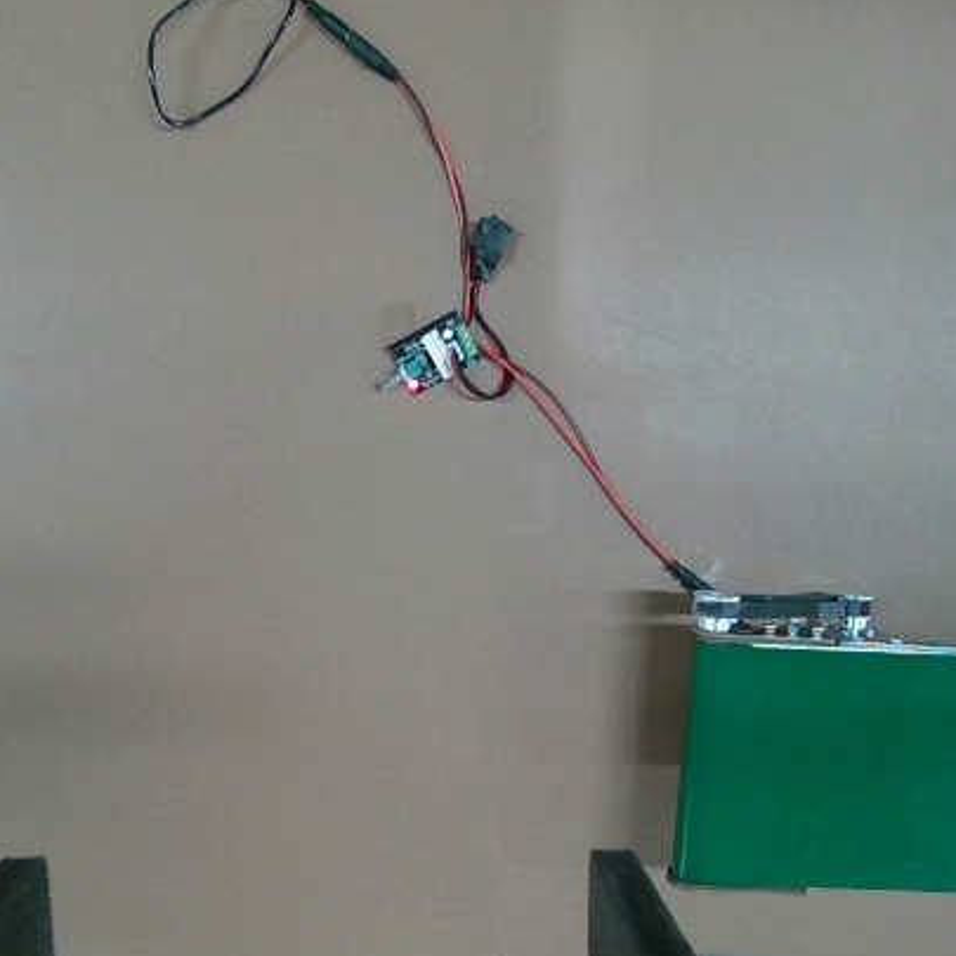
What's the left-right separation from the fingertips to the small circuit board seen at column 440, row 348, in centimeters? Answer in JSON. Use signs: + is right. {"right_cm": 4.5}
Give the vertical distance between the gripper's pointing direction and the small circuit board seen at column 440, row 348 in the hand-mounted camera view. [centimeters] Answer in JSON. Count down as positive. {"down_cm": -13.9}
Please estimate how far the small circuit board seen at column 440, row 348 lies ahead of the gripper tips along its pointing axis. [centimeters] Answer in JSON. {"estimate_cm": 41.6}
